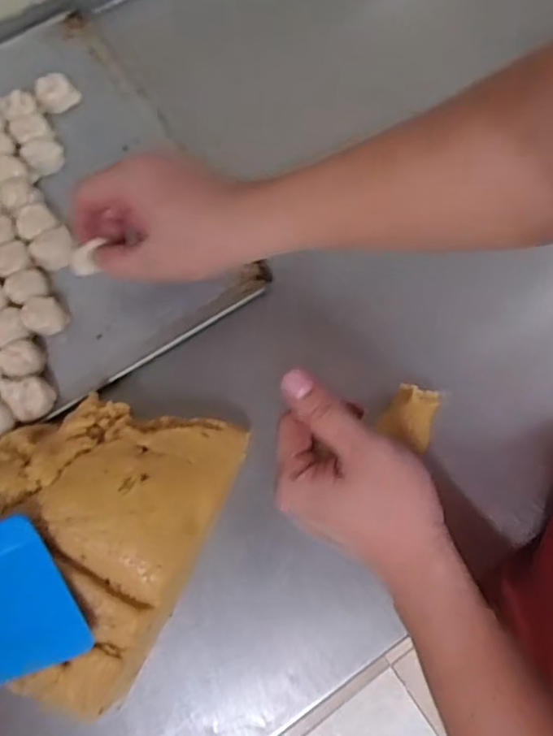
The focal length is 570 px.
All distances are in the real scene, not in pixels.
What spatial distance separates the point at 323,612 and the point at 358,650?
35 mm

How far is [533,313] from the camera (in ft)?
1.626

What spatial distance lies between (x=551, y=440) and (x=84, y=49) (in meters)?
0.538

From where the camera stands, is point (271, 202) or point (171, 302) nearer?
point (271, 202)

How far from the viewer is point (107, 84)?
52.7 cm

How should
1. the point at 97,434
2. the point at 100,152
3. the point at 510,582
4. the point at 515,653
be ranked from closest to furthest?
the point at 515,653 → the point at 97,434 → the point at 510,582 → the point at 100,152

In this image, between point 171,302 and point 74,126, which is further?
point 74,126

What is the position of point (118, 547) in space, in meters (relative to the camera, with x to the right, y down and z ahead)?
(-0.097, 0.110, 0.350)

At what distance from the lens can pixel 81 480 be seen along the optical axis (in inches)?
14.15

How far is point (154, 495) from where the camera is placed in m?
0.366

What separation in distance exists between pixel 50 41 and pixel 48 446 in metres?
0.385

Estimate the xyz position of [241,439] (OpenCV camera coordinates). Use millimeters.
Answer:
(-25, 51, 409)

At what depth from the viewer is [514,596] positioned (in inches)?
16.93

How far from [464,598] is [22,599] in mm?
253

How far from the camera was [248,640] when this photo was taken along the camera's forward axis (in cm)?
40.9

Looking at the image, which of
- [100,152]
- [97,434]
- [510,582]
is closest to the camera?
[97,434]

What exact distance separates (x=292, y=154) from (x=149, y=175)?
0.214 m

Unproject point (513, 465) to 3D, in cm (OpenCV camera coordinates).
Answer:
(18.9, 7.8, 45.7)

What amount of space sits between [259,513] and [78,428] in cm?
14.3

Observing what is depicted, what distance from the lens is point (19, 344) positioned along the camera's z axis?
0.432m

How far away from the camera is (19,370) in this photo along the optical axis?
42.7cm

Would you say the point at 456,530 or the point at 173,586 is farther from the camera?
the point at 456,530

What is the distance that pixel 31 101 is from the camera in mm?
496
